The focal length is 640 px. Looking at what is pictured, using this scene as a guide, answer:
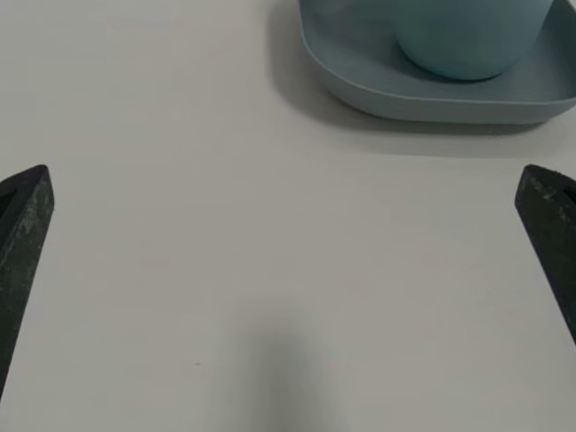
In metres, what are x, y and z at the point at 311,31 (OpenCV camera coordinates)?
(0.011, -0.091, 0.312)

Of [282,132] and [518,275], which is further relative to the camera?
[282,132]

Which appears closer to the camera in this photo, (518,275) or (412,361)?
(412,361)

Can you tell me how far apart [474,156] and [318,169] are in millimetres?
66

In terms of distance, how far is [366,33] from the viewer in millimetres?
320

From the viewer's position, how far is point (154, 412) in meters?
0.18

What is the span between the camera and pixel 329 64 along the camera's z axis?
299 millimetres

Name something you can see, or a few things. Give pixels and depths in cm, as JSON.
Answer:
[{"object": "worktop", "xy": [155, 282], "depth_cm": 21.1}]

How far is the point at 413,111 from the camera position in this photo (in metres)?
0.26

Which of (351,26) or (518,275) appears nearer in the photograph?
(518,275)

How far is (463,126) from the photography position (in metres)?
0.28

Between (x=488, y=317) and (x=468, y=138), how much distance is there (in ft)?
0.30

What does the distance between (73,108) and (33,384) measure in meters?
0.13

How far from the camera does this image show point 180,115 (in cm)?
27.2

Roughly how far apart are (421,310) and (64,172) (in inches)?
5.61

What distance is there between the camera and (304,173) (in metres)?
0.25

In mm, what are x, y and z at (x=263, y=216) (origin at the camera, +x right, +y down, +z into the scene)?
(-9, 0, 236)

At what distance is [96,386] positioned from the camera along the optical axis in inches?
7.24
